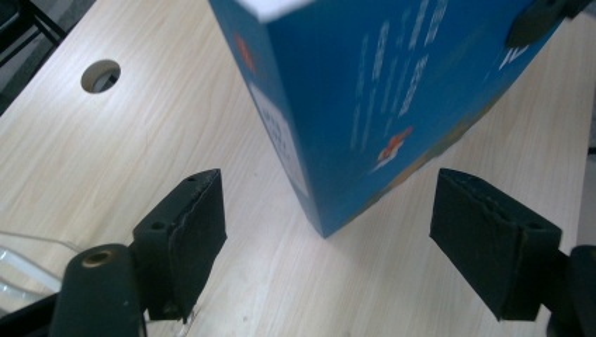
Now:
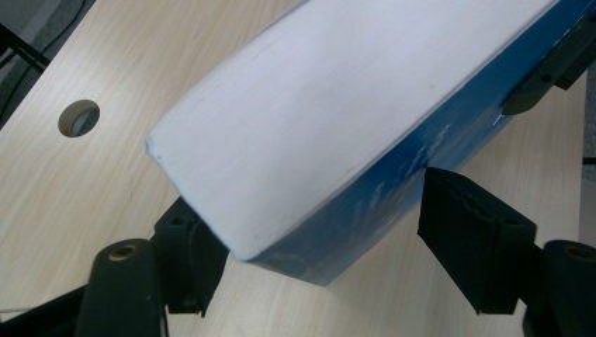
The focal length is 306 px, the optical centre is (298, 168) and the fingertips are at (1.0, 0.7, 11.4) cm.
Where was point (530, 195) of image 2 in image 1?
[534, 165]
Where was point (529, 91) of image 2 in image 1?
[534, 18]
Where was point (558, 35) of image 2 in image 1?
out of view
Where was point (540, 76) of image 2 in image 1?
[545, 0]
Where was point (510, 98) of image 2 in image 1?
[515, 26]
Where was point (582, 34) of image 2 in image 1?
out of view
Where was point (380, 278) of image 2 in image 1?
[381, 235]
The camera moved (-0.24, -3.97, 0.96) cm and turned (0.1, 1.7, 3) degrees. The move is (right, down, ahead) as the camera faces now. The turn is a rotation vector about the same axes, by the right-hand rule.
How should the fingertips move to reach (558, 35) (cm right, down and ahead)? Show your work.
Same point in image 1: out of view, so can't triangulate
Depth ≈ 10.6 cm
Right of the camera = (x - centre x) · depth / focal length = (558 - 298) · 10.6 / 306 = 9.0 cm
Down from the camera = (y - centre y) · depth / focal length = (35 - 168) · 10.6 / 306 = -4.6 cm
Offset = (right, down, depth) - fingertips = (9.0, -4.6, 10.6) - (1.0, 0.7, 11.4) = (8.0, -5.3, -0.8) cm
Would closing now pinch that exact spot? no
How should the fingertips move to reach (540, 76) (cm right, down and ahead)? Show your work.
Same point in image 1: (545, 0)
Lens distortion: small
Without the rotation = (545, 0) rotated by (-0.1, -1.7, -3) degrees = (521, -8)
Shift in y = -8 - 76 = -84 px
Pixels from centre = -8 - 168 = -176 px
Depth = (focal length · move down - pixels from centre · move ahead) / shift = (306 · (-3.97) - (-176) · 0.96) / (-84) = (-1214.82 - (-168.96)) / (-84) = -1045.86 / (-84) = 12.5 cm
Right of the camera = (x - centre x) · depth / focal length = (540 - 298) · 12.5 / 306 = 9.9 cm
Down from the camera = (y - centre y) · depth / focal length = (76 - 168) · 12.5 / 306 = -3.8 cm
Offset = (right, down, depth) - fingertips = (9.9, -3.8, 12.5) - (1.0, 0.7, 11.4) = (8.9, -4.5, 1.1) cm
Would closing now pinch that exact spot? no
